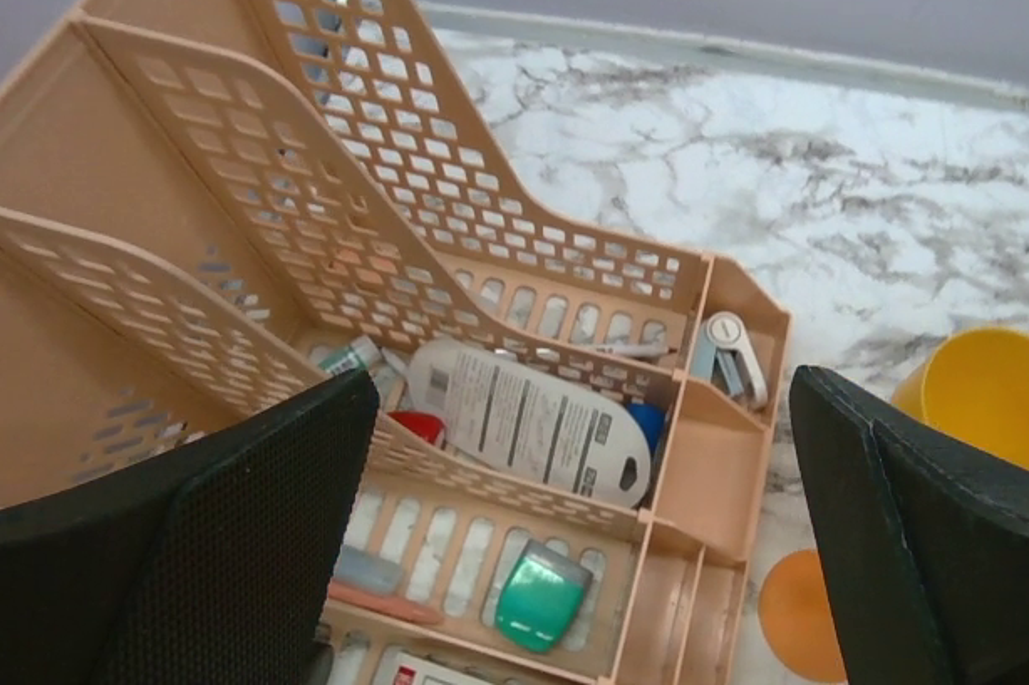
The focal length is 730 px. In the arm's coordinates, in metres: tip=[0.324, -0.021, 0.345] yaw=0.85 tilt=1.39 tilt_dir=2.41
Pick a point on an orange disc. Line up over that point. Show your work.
Orange disc: at (795, 613)
Going straight down, the gripper lands at: (562, 585)
Gap right in the picture ≈ 0.139 m
Gap up in the picture ≈ -0.013 m
Picture right, in the arm's axes = (cos(yaw), sin(yaw)) = (cos(0.85), sin(0.85)) = (0.660, 0.751)
Picture up, in the arm's axes = (-sin(yaw), cos(yaw)) = (-0.751, 0.660)
Move = gap right × picture right + gap up × picture up = 0.139 × (0.660, 0.751) + (-0.013) × (-0.751, 0.660) = (0.102, 0.096) m
Goal = tip + move = (0.324, -0.021) + (0.102, 0.096) = (0.426, 0.075) m
Length of the move = √(0.102² + 0.096²) = 0.140 m
Lined up before the move (within 0.02 m)? 0.140 ≥ 0.02, so no
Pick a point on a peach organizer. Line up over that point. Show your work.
Peach organizer: at (222, 195)
Going straight down, the gripper lands at: (562, 585)
Gap right in the picture ≈ -0.174 m
Gap up in the picture ≈ 0.160 m
Picture right, in the arm's axes = (cos(yaw), sin(yaw)) = (cos(0.85), sin(0.85)) = (0.660, 0.751)
Picture up, in the arm's axes = (-sin(yaw), cos(yaw)) = (-0.751, 0.660)
Move = gap right × picture right + gap up × picture up = -0.174 × (0.660, 0.751) + 0.160 × (-0.751, 0.660) = (-0.235, -0.025) m
Goal = tip + move = (0.324, -0.021) + (-0.235, -0.025) = (0.089, -0.046) m
Length of the move = √((-0.235)² + (-0.025)²) = 0.236 m
Lined up before the move (within 0.02 m)? 0.236 ≥ 0.02, so no
